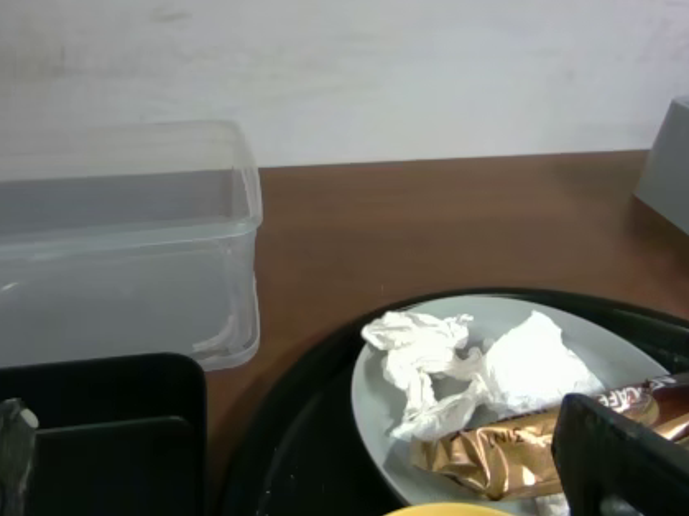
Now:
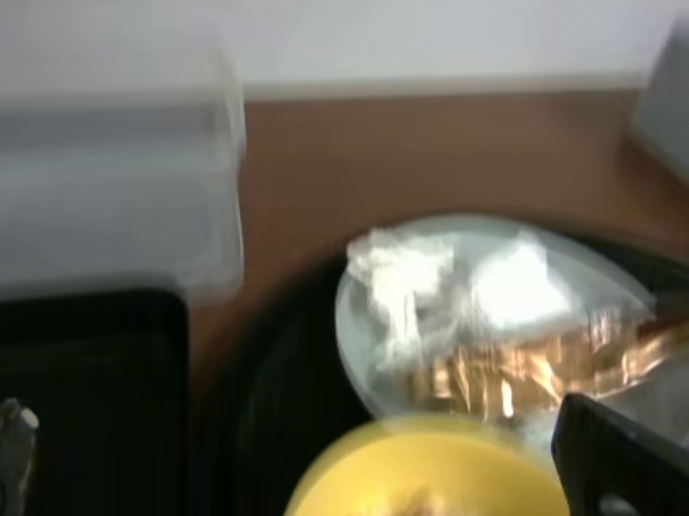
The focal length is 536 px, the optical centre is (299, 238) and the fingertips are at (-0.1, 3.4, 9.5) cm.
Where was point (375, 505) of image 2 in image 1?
out of view
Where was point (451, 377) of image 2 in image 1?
[468, 443]
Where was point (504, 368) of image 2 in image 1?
[522, 433]
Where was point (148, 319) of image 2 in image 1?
[165, 386]
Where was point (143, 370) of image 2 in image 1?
[160, 440]
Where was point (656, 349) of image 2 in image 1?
[679, 421]
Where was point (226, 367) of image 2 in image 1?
[243, 438]
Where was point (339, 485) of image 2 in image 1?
out of view
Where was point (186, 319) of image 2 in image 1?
[203, 387]
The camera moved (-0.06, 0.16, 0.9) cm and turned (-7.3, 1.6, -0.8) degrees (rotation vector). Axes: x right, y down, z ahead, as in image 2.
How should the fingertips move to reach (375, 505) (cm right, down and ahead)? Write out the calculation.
Match in image 1: out of view, so can't triangulate
Depth ≈ 21.7 cm
Right of the camera = (x - centre x) · depth / focal length = (375 - 299) · 21.7 / 536 = 3.1 cm
Down from the camera = (y - centre y) · depth / focal length = (505 - 238) · 21.7 / 536 = 10.8 cm
Offset = (right, down, depth) - fingertips = (3.1, 10.8, 21.7) - (-0.1, 3.4, 9.5) = (3.2, 7.4, 12.2) cm
Between the fingers? no
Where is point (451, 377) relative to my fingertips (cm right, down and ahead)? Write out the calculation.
Match in image 1: (468, 443)
Lens distortion: small
Corrected for the turn = (468, 443) rotated by (7.3, -1.6, 0.8) degrees = (443, 369)
Shift in x = 443 - 451 = -8 px, too small to triangulate
Depth ≈ 25.6 cm
Right of the camera = (x - centre x) · depth / focal length = (451 - 299) · 25.6 / 536 = 7.3 cm
Down from the camera = (y - centre y) · depth / focal length = (377 - 238) · 25.6 / 536 = 6.6 cm
Offset = (right, down, depth) - fingertips = (7.3, 6.6, 25.6) - (-0.1, 3.4, 9.5) = (7.4, 3.2, 16.1) cm
Between the fingers? no
